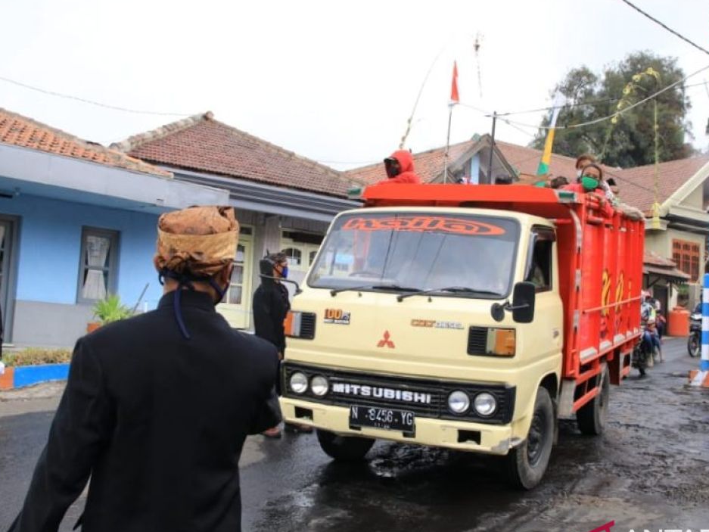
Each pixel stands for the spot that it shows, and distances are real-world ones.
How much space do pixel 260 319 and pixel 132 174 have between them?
5930 millimetres

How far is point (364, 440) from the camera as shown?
661 centimetres

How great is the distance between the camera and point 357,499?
5.53 meters

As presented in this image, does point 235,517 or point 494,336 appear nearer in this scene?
point 235,517

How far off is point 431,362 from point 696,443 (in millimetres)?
4682

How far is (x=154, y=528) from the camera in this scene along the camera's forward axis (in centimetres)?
203

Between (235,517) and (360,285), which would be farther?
(360,285)

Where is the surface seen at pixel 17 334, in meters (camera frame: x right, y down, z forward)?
(-5.53, 1.12, 12.02)

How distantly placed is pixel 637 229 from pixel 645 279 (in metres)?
18.6

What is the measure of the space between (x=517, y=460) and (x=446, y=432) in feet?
3.03

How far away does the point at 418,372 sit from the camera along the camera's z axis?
514cm

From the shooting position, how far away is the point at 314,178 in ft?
60.9

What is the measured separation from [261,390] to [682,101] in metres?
44.7

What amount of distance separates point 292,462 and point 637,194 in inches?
1111

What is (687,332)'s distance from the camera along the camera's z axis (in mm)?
27084

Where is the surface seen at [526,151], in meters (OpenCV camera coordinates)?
(8.47, -5.63, 34.81)

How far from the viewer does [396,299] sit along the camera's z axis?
535 centimetres

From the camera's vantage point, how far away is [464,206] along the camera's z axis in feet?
20.8

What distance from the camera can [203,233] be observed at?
2.18 metres

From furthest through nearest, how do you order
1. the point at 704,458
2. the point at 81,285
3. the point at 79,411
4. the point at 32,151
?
the point at 81,285 > the point at 32,151 > the point at 704,458 > the point at 79,411

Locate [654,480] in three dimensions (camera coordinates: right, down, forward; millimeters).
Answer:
(2724, 1955, 6331)

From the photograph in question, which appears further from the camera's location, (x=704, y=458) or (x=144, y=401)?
(x=704, y=458)

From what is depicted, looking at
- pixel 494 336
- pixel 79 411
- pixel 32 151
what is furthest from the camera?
pixel 32 151
